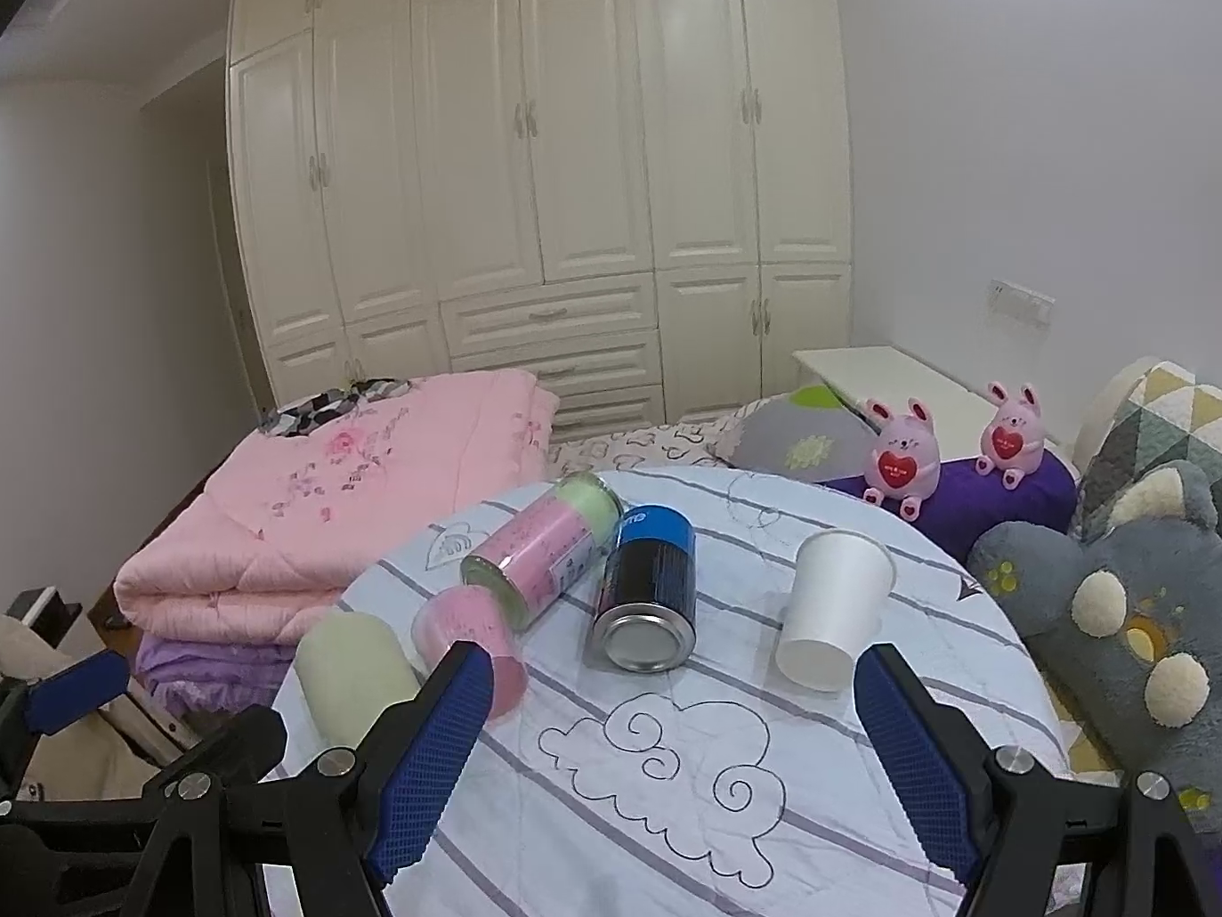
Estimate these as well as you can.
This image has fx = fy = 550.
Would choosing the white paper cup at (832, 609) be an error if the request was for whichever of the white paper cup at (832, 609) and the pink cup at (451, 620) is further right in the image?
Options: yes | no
no
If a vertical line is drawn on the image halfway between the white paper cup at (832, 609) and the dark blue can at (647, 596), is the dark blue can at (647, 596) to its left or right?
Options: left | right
left
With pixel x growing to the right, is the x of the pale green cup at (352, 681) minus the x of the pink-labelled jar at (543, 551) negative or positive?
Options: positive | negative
negative
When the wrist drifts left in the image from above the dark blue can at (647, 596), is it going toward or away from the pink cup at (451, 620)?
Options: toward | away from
toward
